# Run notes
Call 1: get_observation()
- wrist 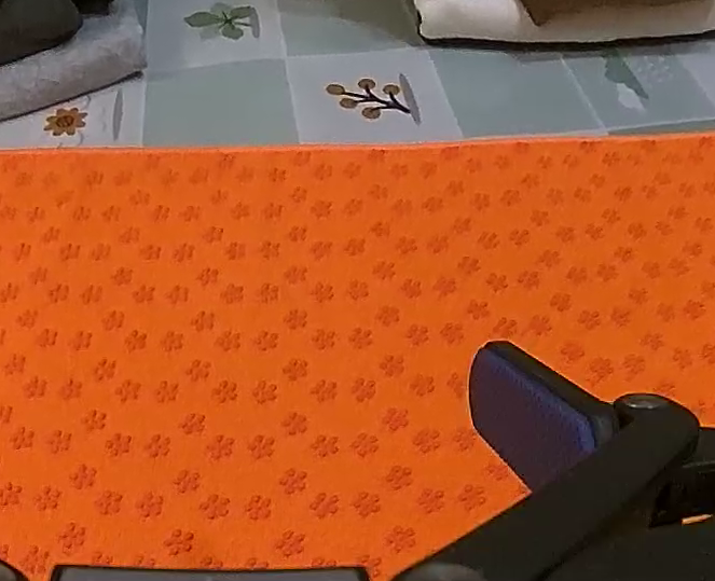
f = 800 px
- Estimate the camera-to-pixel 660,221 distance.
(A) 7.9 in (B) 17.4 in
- (B)
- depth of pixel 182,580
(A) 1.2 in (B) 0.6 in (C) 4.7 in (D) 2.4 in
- (D)
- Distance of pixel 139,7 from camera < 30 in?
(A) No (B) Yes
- (B)
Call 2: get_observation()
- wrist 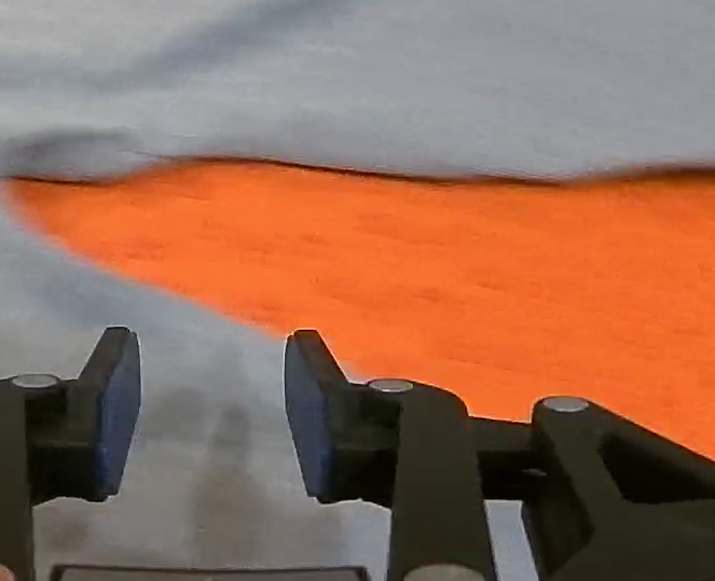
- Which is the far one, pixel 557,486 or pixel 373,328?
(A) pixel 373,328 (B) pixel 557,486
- (A)
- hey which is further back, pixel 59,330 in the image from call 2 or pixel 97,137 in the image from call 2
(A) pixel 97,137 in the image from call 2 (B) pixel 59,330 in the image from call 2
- (A)
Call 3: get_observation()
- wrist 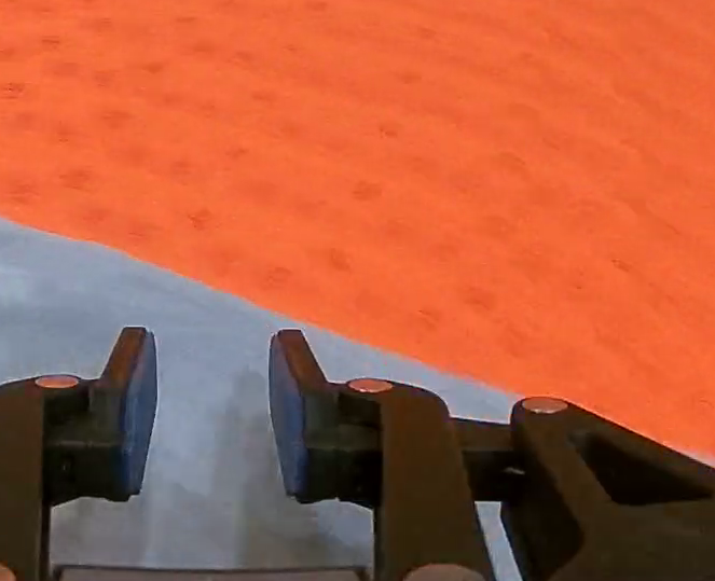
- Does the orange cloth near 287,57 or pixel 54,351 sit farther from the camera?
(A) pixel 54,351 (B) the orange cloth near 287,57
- (B)
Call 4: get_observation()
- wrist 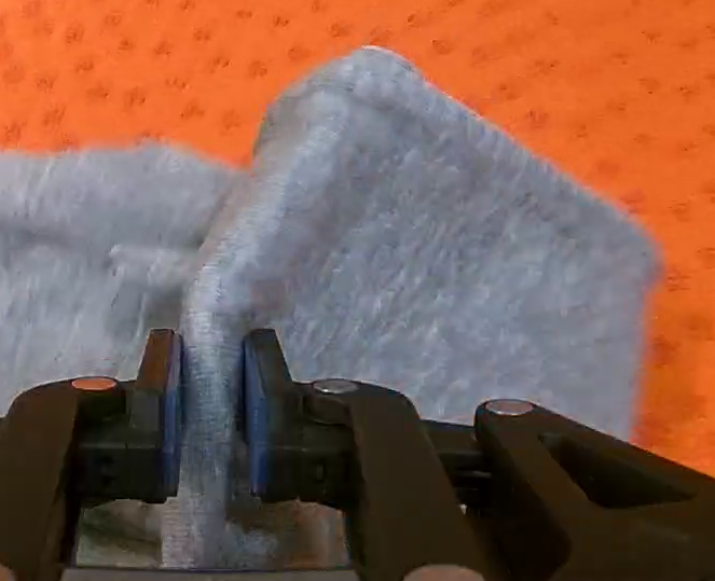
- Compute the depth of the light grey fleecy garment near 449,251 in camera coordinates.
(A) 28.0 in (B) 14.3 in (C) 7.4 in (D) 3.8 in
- (C)
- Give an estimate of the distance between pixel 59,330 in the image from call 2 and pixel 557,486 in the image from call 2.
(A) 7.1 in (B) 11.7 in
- (A)
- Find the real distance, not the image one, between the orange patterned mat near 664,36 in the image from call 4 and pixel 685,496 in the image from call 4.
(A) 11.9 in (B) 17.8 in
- (A)
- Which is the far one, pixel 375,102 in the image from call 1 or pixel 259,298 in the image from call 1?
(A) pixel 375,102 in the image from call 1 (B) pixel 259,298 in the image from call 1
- (A)
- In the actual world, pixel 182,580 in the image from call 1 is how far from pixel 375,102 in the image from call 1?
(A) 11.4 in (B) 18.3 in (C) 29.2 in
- (B)
